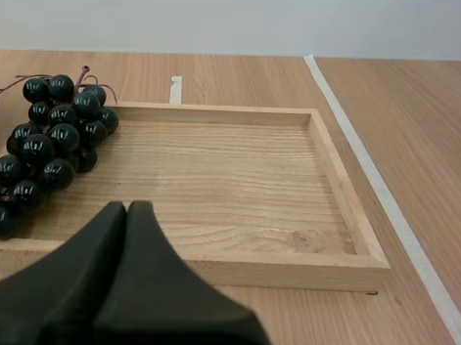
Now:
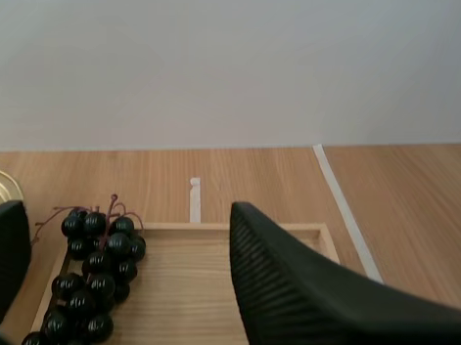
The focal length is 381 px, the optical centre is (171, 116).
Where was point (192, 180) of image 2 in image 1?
[173, 77]
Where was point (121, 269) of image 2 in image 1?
[88, 129]
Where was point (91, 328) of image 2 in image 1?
[47, 171]
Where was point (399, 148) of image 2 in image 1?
[393, 61]
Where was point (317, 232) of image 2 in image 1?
[307, 115]
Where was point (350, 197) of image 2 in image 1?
[342, 98]
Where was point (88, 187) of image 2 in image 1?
hidden
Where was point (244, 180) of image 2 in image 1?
[229, 80]
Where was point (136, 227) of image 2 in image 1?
[109, 106]
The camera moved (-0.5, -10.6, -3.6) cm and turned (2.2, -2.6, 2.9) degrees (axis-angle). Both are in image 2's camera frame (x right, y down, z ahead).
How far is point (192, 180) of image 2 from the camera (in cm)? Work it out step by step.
Same point in image 1: (173, 77)
Lens distortion: small
With the camera's turn undone = (173, 77) rotated by (-2.2, 2.6, -2.9) degrees = (189, 91)
Parallax in y = 91 - 180 = -89 px
Pixels from centre = 91 - 116 = -25 px
Depth = (focal length * move down - pixels from centre * move ahead) / parallax = (381 * (-10.6) - (-25) * (-3.6)) / (-89) = (-4038.6 - 90) / (-89) = -4128.6 / (-89) = 46.4 cm
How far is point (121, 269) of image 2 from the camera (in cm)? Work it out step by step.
Same point in image 1: (88, 129)
Lens distortion: small
With the camera's turn undone = (88, 129) rotated by (-2.2, 2.6, -2.9) degrees = (107, 147)
Parallax in y = 147 - 269 = -122 px
Pixels from centre = 147 - 116 = 31 px
Depth = (focal length * move down - pixels from centre * move ahead) / parallax = (381 * (-10.6) - 31 * (-3.6)) / (-122) = (-4038.6 - (-111.6)) / (-122) = -3927 / (-122) = 32.2 cm
